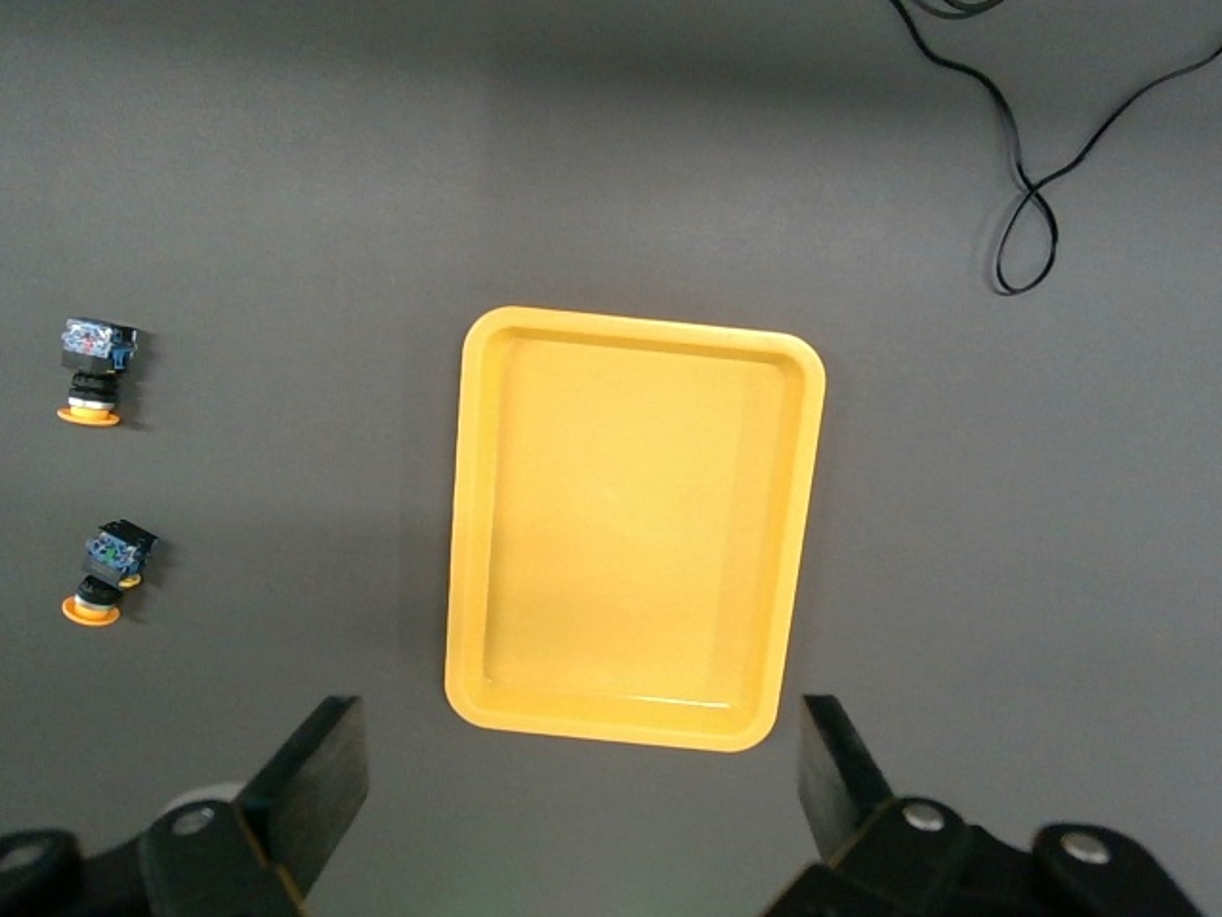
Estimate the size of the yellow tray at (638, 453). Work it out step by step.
Physical size ≈ 33.0 cm
Edges: (606, 738), (648, 321)
Size in the image = sqrt((648 - 606)^2 + (738 - 321)^2) = 419 px
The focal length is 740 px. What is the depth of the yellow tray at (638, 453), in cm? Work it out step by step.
Depth = focal length * physical size / size in the image = 740 * 33.0 / 419 = 58.3 cm
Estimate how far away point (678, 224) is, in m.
0.543
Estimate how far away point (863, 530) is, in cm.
58.1
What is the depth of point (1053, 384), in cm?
55.6
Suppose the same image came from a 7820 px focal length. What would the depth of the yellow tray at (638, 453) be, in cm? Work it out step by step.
Depth = focal length * physical size / size in the image = 7820 * 33.0 / 419 = 615.9 cm
